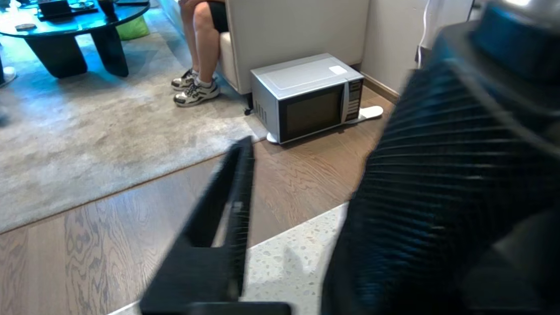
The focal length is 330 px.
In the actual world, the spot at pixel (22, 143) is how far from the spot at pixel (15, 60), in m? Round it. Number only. 1.23
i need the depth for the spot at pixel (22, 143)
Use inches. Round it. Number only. 67
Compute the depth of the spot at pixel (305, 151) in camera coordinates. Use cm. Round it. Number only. 153
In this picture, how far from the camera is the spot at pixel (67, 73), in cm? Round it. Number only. 220
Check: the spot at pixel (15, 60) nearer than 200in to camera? Yes.
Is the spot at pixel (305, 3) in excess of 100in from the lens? No.
